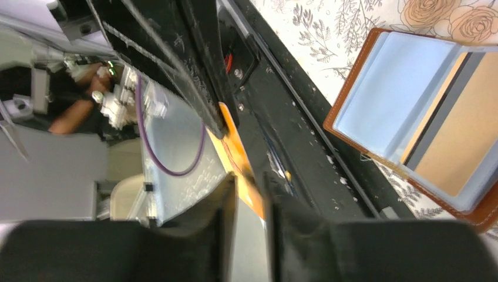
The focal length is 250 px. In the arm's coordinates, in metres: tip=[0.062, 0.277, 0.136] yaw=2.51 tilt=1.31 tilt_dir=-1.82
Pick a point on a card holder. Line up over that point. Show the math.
Card holder: pixel (384, 143)
Where the gripper would land: (374, 185)
Gap right in the picture ~ 0.023 m
Gap up in the picture ~ 0.031 m
Picture right, in the arm's axes = (cos(yaw), sin(yaw)) = (cos(2.51), sin(2.51)) = (-0.807, 0.590)
Picture up, in the arm's axes = (-sin(yaw), cos(yaw)) = (-0.590, -0.807)
Move = gap right * picture right + gap up * picture up = 0.023 * (-0.807, 0.590) + 0.031 * (-0.590, -0.807) = (-0.037, -0.011) m
Target = tip + move = (0.062, 0.277) + (-0.037, -0.011) = (0.025, 0.266) m
Length of the move = sqrt((-0.037)**2 + (-0.011)**2) = 0.039 m
Lined up before the move (within 0.02 m)? 0.039 >= 0.02, so no
